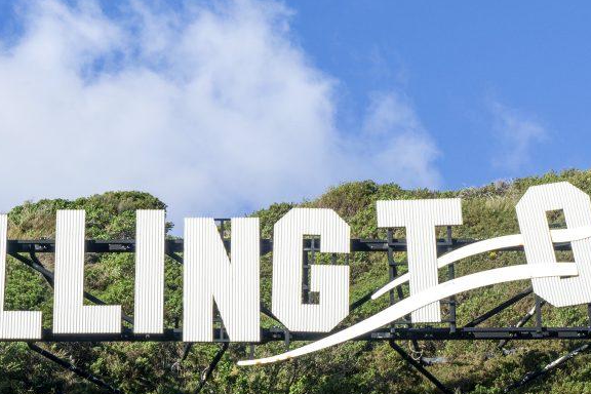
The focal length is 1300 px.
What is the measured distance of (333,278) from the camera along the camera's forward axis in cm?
2804

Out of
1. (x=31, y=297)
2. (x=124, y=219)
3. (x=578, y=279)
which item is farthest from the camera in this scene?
(x=124, y=219)

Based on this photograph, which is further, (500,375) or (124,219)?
(124,219)

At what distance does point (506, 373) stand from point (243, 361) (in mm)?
6221

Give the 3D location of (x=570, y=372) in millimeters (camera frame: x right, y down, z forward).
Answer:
(6205, 3964, 29170)

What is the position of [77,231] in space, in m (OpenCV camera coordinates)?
(-4.78, 0.76, 28.45)

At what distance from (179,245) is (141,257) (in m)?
1.49

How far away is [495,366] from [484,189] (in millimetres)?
16189

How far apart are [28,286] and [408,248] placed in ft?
36.7

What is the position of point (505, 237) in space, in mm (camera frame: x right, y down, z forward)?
(4600, 890, 28423)

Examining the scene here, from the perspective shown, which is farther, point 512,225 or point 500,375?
point 512,225

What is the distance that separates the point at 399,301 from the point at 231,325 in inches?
145

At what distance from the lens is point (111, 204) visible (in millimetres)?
42353

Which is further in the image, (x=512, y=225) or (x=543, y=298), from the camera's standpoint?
(x=512, y=225)

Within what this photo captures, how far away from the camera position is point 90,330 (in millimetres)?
27604

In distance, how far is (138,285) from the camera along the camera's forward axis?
91.2ft

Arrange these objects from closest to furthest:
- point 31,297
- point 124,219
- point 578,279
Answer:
1. point 578,279
2. point 31,297
3. point 124,219

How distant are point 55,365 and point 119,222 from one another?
34.0 feet

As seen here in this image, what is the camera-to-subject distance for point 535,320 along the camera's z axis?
93.4ft

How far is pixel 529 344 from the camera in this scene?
101ft

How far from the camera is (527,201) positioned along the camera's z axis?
2849 cm

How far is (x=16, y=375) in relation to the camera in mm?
29798

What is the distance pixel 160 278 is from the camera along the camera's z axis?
91.5ft
